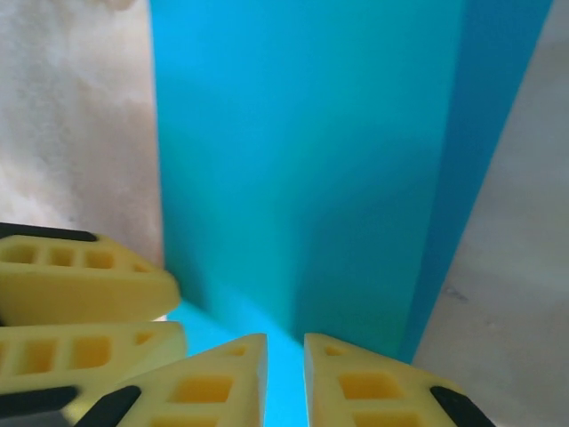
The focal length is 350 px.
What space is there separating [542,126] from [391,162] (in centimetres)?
2.8

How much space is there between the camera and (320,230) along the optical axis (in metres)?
0.094

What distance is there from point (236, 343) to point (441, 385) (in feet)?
0.146

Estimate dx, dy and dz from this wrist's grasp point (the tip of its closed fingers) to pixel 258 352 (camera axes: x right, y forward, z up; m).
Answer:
(-0.007, -0.016, 0.005)

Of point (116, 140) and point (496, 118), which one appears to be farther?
point (116, 140)

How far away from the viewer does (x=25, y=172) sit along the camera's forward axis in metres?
0.198

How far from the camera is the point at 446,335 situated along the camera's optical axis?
8.4 cm

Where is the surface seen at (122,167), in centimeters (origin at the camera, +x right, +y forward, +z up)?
(-6.6, 14.2, 2.0)

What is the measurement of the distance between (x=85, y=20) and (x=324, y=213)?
117 mm

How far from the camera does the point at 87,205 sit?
167 millimetres

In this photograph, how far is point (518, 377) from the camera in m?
0.077

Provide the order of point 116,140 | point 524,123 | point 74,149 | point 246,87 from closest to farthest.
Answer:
point 524,123 < point 246,87 < point 116,140 < point 74,149

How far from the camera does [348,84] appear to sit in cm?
7.8

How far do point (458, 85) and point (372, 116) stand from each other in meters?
0.018

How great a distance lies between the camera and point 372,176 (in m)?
0.082

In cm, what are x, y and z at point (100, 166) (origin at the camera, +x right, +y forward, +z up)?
(-8.0, 15.1, 2.2)

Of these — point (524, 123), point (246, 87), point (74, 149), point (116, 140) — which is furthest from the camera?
point (74, 149)

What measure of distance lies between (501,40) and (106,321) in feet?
0.425

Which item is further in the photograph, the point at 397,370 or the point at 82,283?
the point at 82,283

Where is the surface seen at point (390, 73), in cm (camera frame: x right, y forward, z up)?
(2.2, 7.2, 3.0)

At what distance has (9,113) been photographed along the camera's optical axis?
0.619 feet

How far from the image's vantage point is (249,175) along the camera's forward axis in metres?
0.104

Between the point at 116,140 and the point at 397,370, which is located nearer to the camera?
the point at 397,370

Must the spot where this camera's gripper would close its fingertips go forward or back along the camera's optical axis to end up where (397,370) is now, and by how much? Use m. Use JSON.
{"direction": "back", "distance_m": 0.024}

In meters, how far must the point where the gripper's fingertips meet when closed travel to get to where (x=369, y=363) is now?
0.028

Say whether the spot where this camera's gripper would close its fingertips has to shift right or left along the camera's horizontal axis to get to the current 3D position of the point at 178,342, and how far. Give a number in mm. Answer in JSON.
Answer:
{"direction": "left", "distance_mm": 33}

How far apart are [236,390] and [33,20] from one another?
0.575ft
